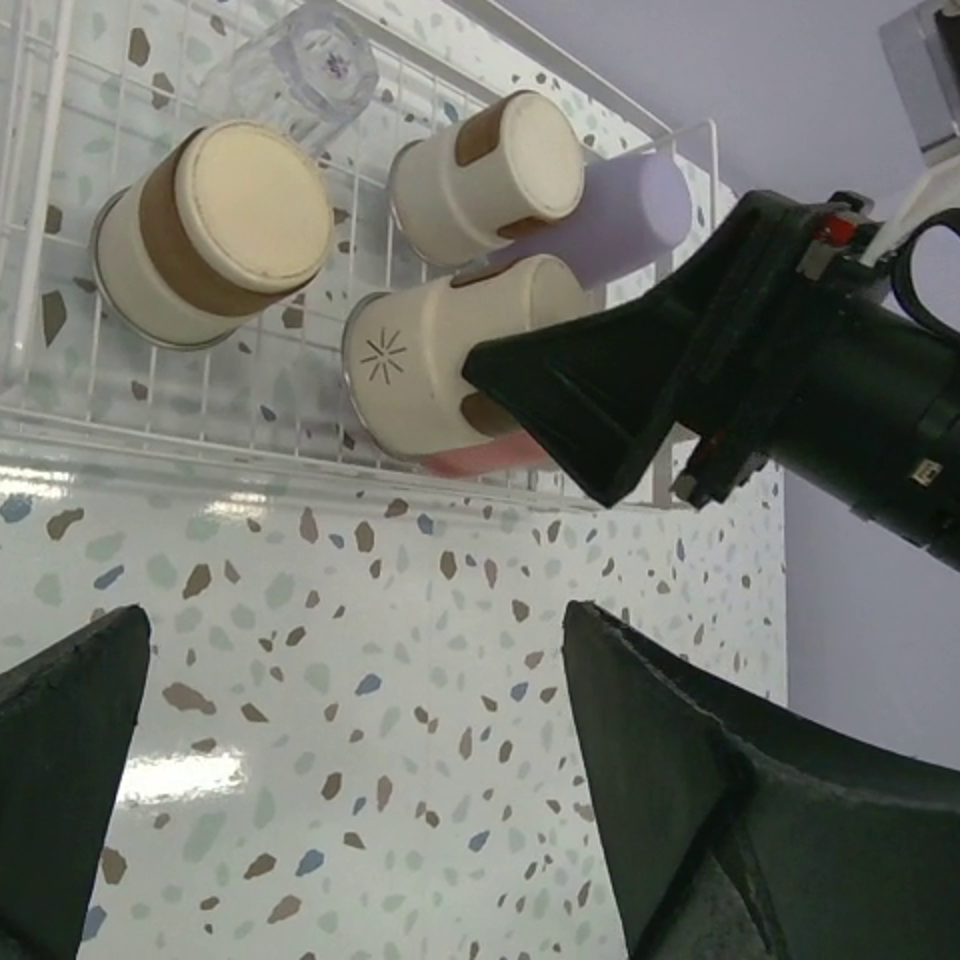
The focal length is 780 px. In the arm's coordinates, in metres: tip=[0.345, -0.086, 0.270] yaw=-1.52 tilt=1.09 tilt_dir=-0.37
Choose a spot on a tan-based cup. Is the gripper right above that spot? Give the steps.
Tan-based cup: pixel (497, 179)
Spot straight below the gripper: (20, 588)
Error right in the picture ≈ 0.185 m
Error up in the picture ≈ 0.204 m
Picture right, in the arm's axes = (cos(yaw), sin(yaw)) = (cos(-1.52), sin(-1.52)) = (0.051, -0.999)
Picture up, in the arm's axes = (-sin(yaw), cos(yaw)) = (0.999, 0.051)
Move = error right × picture right + error up × picture up = 0.185 × (0.051, -0.999) + 0.204 × (0.999, 0.051) = (0.213, -0.174) m
Target = tip + move = (0.345, -0.086) + (0.213, -0.174) = (0.558, -0.260) m
Distance to move = √(0.213² + (-0.174)²) = 0.275 m
Lined up (within 0.02 m)? 0.275 ≥ 0.02, so no
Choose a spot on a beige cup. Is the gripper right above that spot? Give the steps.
Beige cup: pixel (225, 231)
Spot straight below the gripper: (20, 588)
Error right in the picture ≈ 0.032 m
Error up in the picture ≈ 0.130 m
Picture right, in the arm's axes = (cos(yaw), sin(yaw)) = (cos(-1.52), sin(-1.52)) = (0.051, -0.999)
Picture up, in the arm's axes = (-sin(yaw), cos(yaw)) = (0.999, 0.051)
Move = error right × picture right + error up × picture up = 0.032 × (0.051, -0.999) + 0.130 × (0.999, 0.051) = (0.132, -0.025) m
Target = tip + move = (0.345, -0.086) + (0.132, -0.025) = (0.477, -0.111) m
Distance to move = √(0.132² + (-0.025)²) = 0.134 m
Lined up (within 0.02 m)? 0.134 ≥ 0.02, so no
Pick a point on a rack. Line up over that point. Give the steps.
Rack: pixel (89, 81)
Spot straight below the gripper: (20, 588)
Error right in the picture ≈ 0.018 m
Error up in the picture ≈ 0.249 m
Picture right, in the arm's axes = (cos(yaw), sin(yaw)) = (cos(-1.52), sin(-1.52)) = (0.051, -0.999)
Picture up, in the arm's axes = (-sin(yaw), cos(yaw)) = (0.999, 0.051)
Move = error right × picture right + error up × picture up = 0.018 × (0.051, -0.999) + 0.249 × (0.999, 0.051) = (0.250, -0.005) m
Target = tip + move = (0.345, -0.086) + (0.250, -0.005) = (0.595, -0.091) m
Distance to move = √(0.250² + (-0.005)²) = 0.250 m
Lined up before the move (within 0.02 m)? 0.250 ≥ 0.02, so no
